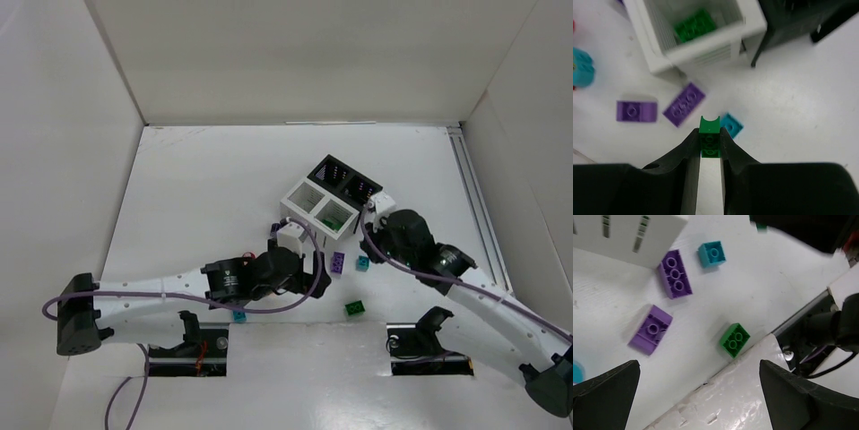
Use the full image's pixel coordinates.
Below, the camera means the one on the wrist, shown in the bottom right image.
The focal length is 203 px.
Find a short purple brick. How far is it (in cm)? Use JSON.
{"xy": [650, 329], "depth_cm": 26.3}
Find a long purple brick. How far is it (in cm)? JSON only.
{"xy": [675, 273], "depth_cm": 27.8}
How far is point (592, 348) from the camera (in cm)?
24.8
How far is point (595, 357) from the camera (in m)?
0.25
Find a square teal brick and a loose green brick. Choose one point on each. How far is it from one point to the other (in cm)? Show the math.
Square teal brick: pixel (711, 254), depth ≈ 29.8 cm
Loose green brick: pixel (735, 339), depth ≈ 31.6 cm
Difference across the image ≈ 13.2 cm
Depth difference = 31.6 - 29.8 = 1.8 cm
Straight-line distance = sqrt(difference across the image^2 + depth difference^2) = sqrt(13.2^2 + 1.8^2) = 13.3 cm
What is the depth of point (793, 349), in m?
0.39
